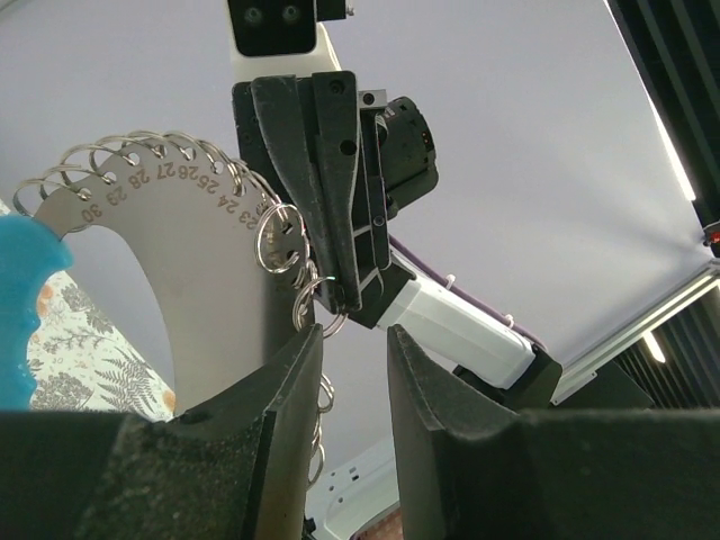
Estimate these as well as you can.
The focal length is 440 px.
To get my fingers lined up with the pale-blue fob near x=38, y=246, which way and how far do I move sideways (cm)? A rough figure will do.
left by 11
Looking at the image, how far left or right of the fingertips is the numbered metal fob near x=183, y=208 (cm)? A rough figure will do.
left by 6
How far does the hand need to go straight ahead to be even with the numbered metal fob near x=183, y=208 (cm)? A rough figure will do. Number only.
3
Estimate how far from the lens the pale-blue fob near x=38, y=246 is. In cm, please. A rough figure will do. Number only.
15
